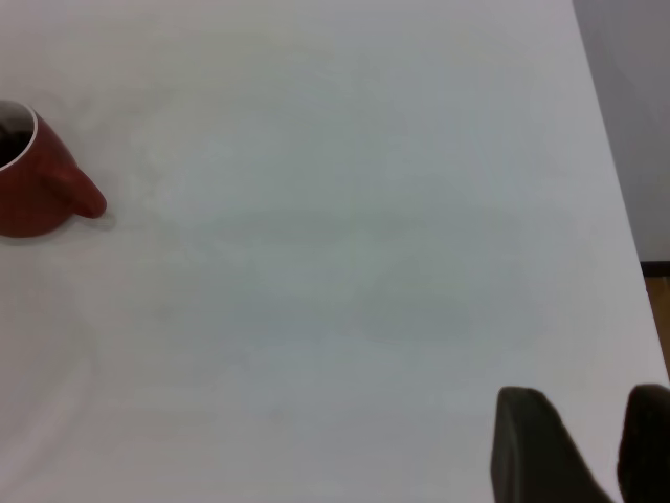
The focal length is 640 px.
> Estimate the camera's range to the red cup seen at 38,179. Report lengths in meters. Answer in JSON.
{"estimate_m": 0.481}
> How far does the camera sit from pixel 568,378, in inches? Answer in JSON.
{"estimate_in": 19.2}
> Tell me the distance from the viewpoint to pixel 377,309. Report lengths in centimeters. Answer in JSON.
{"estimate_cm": 51.8}
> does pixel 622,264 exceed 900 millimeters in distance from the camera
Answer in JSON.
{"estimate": false}
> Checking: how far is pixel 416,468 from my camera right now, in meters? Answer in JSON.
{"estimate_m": 0.456}
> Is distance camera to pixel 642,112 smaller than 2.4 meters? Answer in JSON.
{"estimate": true}
